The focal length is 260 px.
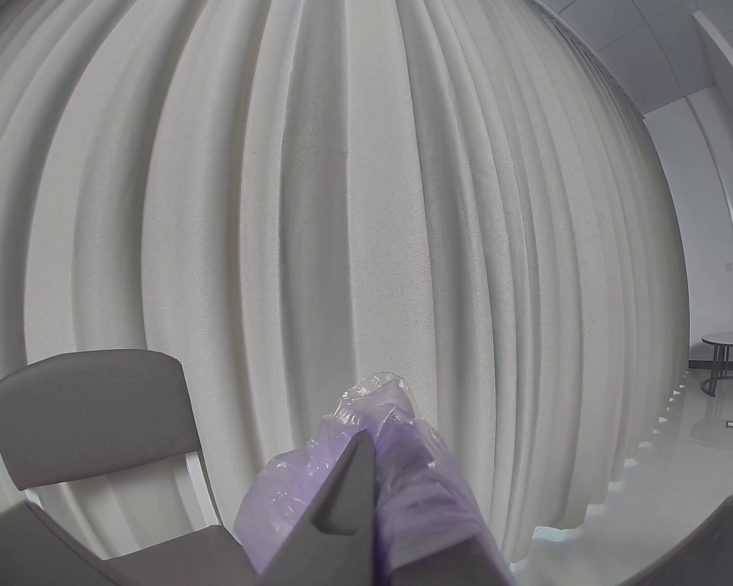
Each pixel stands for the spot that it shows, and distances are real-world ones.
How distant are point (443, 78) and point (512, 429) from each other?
2.464 ft

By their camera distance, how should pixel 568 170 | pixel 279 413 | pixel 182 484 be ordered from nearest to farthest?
pixel 279 413 → pixel 182 484 → pixel 568 170

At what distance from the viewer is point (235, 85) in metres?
0.386

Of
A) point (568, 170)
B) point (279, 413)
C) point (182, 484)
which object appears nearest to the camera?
point (279, 413)

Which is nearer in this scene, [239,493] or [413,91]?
[239,493]

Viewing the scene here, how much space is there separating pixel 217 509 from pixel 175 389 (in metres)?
0.237

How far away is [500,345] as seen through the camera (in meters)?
0.426

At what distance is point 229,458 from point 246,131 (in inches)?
22.60

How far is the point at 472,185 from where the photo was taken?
422mm

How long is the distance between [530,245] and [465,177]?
26.5 cm

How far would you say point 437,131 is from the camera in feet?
1.444

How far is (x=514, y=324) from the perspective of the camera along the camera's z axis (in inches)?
16.43

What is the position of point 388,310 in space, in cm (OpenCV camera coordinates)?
(3.5, 2.8, 40.6)

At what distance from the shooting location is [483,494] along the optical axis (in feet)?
1.364

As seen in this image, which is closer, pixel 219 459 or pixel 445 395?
pixel 219 459

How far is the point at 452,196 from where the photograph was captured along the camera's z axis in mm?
431

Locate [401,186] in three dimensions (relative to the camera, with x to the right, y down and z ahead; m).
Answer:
(0.058, -0.177, 0.404)

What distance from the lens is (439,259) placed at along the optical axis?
0.436 meters

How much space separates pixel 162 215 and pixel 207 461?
0.436m

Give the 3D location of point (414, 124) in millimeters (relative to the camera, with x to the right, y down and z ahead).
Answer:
(82, -298, 401)

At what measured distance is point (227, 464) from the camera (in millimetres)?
337

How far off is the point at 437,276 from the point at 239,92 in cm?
52.2

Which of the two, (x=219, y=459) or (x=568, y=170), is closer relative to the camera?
(x=219, y=459)
